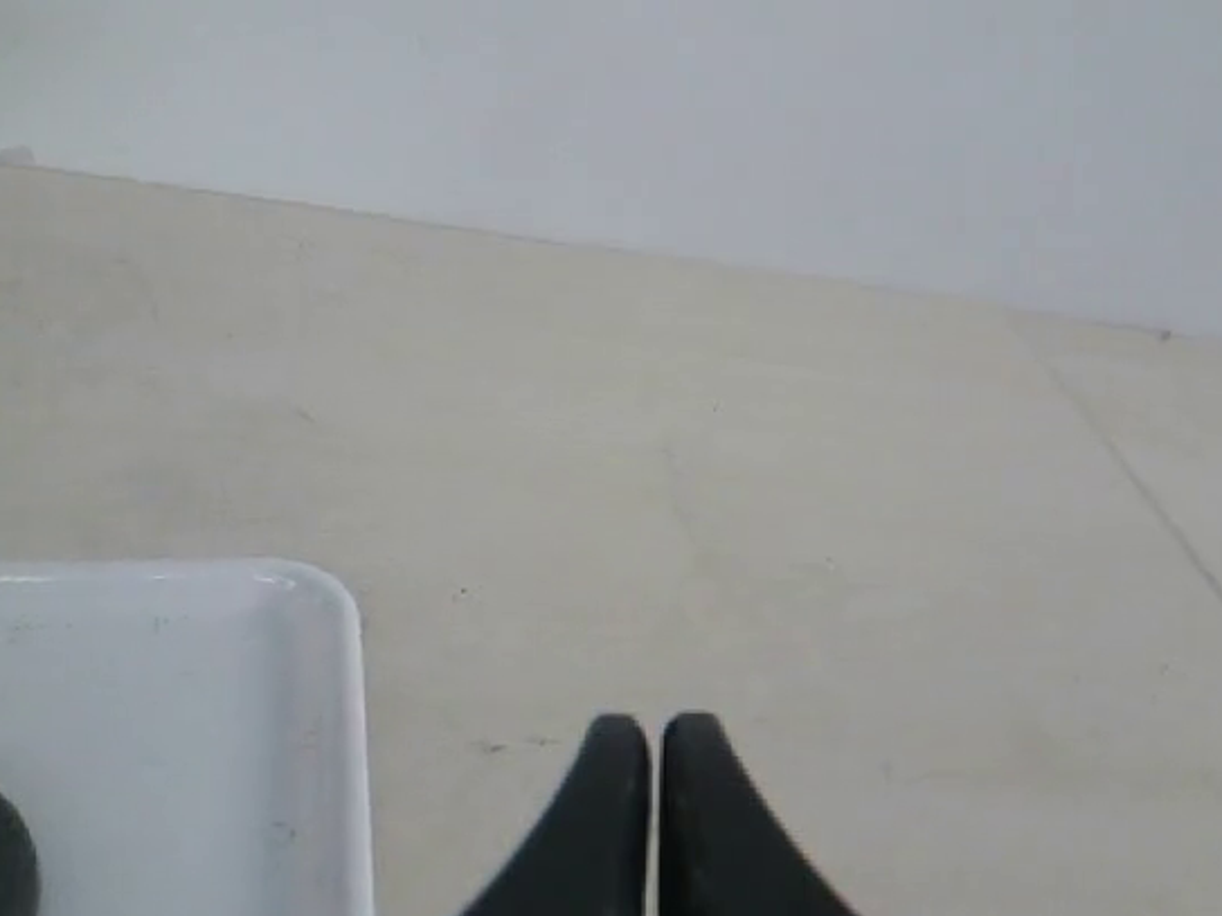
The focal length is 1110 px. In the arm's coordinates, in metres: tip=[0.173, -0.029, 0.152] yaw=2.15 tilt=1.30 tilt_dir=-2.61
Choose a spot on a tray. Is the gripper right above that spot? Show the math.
Tray: pixel (343, 746)
Spot straight below the gripper: below the picture
Error right in the picture ≈ -0.066 m
Error up in the picture ≈ 0.148 m
Picture right, in the arm's axes = (cos(yaw), sin(yaw)) = (cos(2.15), sin(2.15)) = (-0.547, 0.837)
Picture up, in the arm's axes = (-sin(yaw), cos(yaw)) = (-0.837, -0.547)
Move = error right * picture right + error up * picture up = -0.066 * (-0.547, 0.837) + 0.148 * (-0.837, -0.547) = (-0.088, -0.136) m
Goal = tip + move = (0.173, -0.029) + (-0.088, -0.136) = (0.085, -0.165) m
Distance to move = sqrt((-0.088)^2 + (-0.136)^2) = 0.162 m
Lined up (within 0.02 m)? 0.162 >= 0.02, so no
